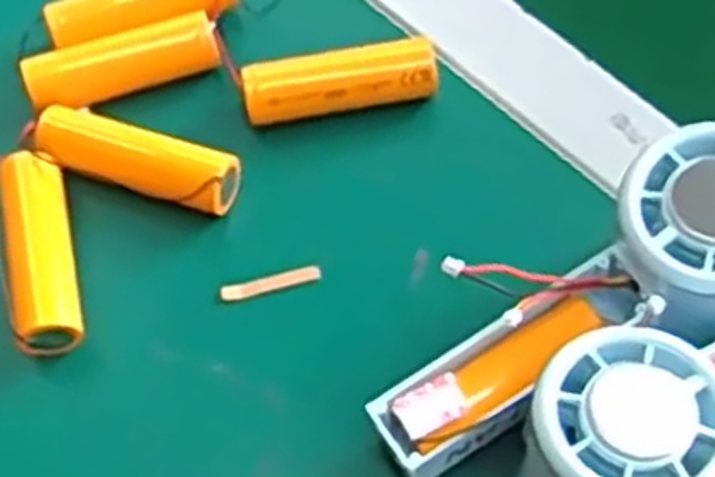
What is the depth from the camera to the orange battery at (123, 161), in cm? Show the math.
Edges: (33, 127), (239, 189)
Actual size across the view ~ 7.7 cm
Size in pixels = sqrt((239 - 33)**2 + (189 - 127)**2) = 215 px
Focal length ~ 1120 px
Distance from the camera = focal length * actual size / size in pixels = 1120 * 7.7 / 215 = 40.1 cm
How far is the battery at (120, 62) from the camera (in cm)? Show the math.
Edges: (24, 89), (217, 39)
Actual size across the view ~ 7.5 cm
Size in pixels = sqrt((217 - 24)**2 + (89 - 39)**2) = 199 px
Distance from the camera = focal length * actual size / size in pixels = 1120 * 7.5 / 199 = 42.2 cm
